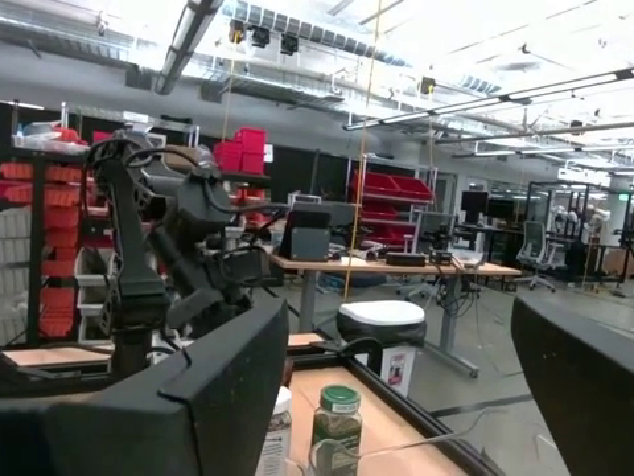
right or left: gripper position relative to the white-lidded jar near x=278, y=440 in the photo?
right

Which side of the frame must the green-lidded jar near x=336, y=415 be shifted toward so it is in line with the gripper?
right

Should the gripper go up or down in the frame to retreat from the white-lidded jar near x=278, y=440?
up

